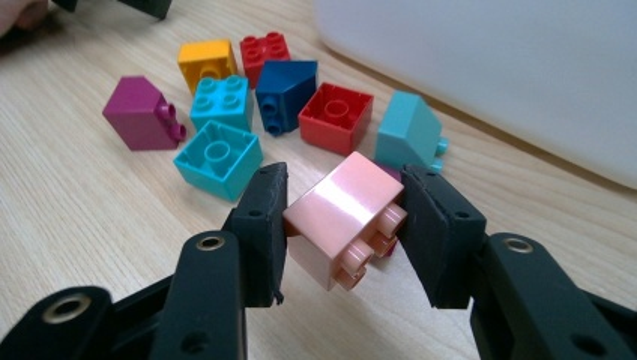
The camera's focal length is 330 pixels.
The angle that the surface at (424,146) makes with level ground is 48 degrees.
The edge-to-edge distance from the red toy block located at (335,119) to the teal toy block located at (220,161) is 2.4 cm.
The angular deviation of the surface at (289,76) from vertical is 88 degrees.
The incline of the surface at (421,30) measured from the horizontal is 87 degrees.
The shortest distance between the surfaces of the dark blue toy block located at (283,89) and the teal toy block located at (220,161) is 1.5 cm.
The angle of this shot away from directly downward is 35 degrees.
